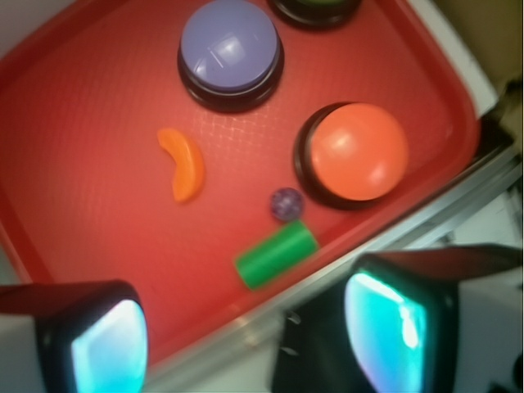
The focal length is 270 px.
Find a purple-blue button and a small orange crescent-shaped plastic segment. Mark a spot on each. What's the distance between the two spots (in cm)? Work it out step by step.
Purple-blue button: at (230, 45), depth ≈ 19.3 cm
Small orange crescent-shaped plastic segment: at (188, 180), depth ≈ 21.5 cm
Difference across the image ≈ 10.3 cm
Depth difference = 21.5 − 19.3 = 2.2 cm
Straight-line distance = √(difference across the image² + depth difference²) = √(10.3² + 2.2²) = 10.5 cm
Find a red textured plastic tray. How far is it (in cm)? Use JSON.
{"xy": [92, 86], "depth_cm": 22.7}
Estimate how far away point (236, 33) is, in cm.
19.3
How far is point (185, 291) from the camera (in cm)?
22.2
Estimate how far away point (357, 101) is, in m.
0.228
